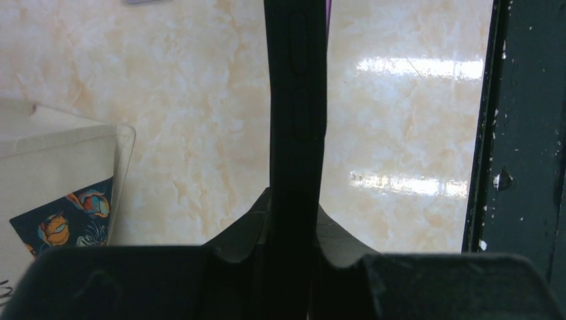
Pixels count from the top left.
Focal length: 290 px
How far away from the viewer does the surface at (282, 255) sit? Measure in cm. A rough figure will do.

8 centimetres, roughly.

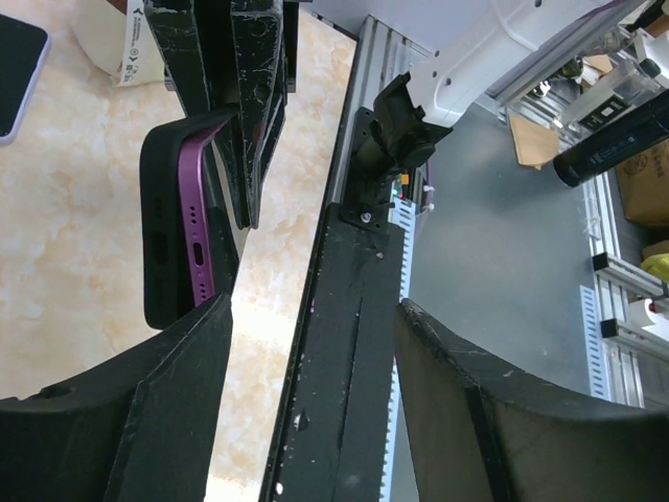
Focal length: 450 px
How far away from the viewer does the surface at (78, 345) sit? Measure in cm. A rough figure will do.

39 centimetres, roughly.

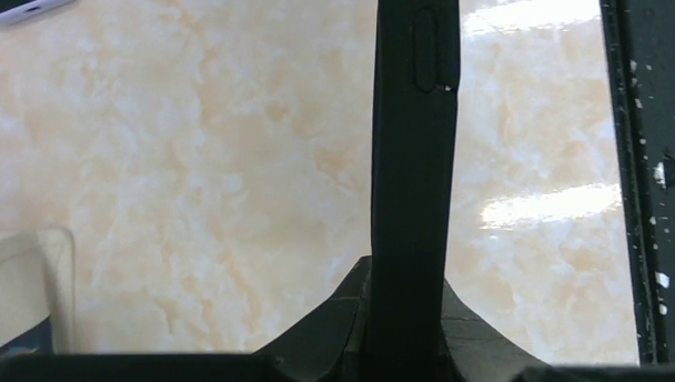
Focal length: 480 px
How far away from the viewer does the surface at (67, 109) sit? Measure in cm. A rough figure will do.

36 centimetres, roughly.

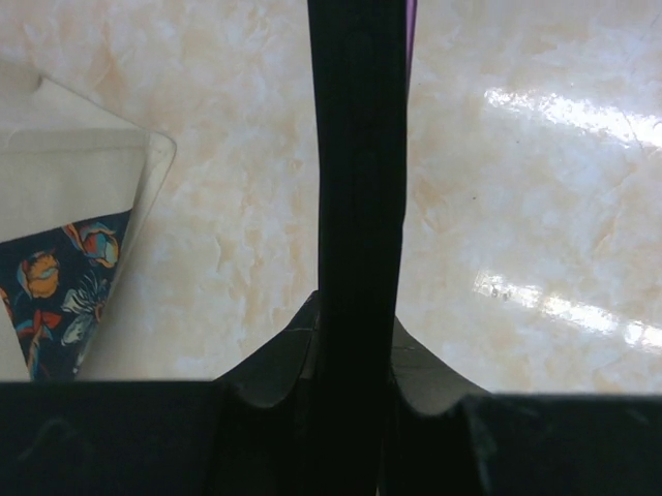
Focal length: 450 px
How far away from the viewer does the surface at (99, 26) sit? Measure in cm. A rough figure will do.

37 centimetres, roughly.

